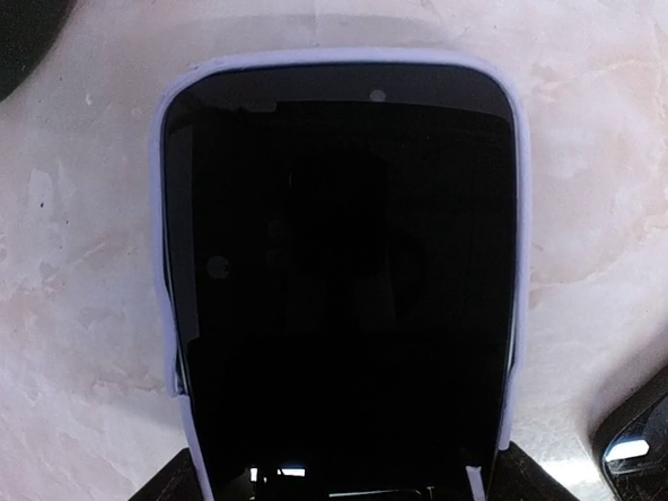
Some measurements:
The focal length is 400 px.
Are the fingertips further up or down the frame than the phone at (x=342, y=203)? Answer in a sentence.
The fingertips are further down in the frame.

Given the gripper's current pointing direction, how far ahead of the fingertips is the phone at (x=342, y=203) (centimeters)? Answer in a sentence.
For the fingertips to be even with the phone at (x=342, y=203), the arm must advance 1.7 cm.

